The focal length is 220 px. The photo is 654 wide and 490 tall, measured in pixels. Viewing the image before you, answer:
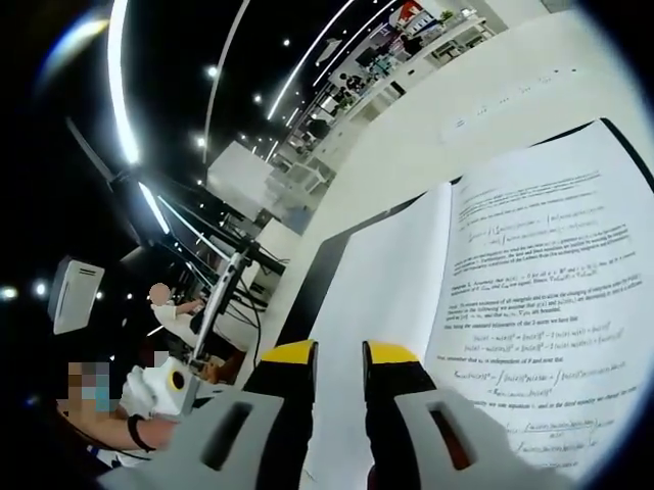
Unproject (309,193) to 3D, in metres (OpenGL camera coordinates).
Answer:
(-0.420, 0.909, -3.375)

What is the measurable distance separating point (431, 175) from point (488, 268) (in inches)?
6.81

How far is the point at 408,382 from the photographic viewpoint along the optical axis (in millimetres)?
76

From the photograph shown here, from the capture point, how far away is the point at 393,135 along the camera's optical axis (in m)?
0.478

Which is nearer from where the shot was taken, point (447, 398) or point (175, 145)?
point (447, 398)

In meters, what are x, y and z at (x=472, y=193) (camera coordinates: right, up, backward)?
(0.123, 0.051, -0.160)

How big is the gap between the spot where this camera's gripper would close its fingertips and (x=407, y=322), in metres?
0.060

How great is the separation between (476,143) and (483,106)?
0.337 feet

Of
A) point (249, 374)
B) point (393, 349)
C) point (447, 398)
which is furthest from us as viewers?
point (249, 374)

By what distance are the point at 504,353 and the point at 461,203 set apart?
0.134 m

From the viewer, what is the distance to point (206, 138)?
316.3 centimetres

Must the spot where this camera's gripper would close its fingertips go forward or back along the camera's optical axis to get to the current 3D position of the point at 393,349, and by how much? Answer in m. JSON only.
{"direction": "back", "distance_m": 0.020}

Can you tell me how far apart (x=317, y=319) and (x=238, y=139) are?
16.892ft

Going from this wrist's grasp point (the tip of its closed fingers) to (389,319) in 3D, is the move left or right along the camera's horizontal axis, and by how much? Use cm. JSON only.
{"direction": "right", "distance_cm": 4.3}

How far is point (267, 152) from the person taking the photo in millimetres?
4486

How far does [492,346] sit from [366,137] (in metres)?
0.812

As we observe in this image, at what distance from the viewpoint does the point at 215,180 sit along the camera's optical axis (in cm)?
385.0

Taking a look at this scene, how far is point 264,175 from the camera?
4130mm

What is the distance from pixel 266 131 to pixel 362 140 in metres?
4.539

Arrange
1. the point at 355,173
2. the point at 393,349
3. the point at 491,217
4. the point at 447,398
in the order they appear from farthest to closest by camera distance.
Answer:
the point at 355,173, the point at 491,217, the point at 393,349, the point at 447,398

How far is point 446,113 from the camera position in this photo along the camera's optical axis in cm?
30.2

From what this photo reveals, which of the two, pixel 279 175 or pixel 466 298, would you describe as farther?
pixel 279 175

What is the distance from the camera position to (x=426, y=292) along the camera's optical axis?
0.508 feet

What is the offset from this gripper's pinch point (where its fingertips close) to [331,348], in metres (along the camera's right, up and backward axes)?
(-0.008, -0.046, -0.093)

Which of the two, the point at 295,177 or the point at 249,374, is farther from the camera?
the point at 295,177

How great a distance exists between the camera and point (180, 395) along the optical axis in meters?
0.151

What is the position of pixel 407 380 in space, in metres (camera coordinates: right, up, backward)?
(0.031, -0.056, -0.077)
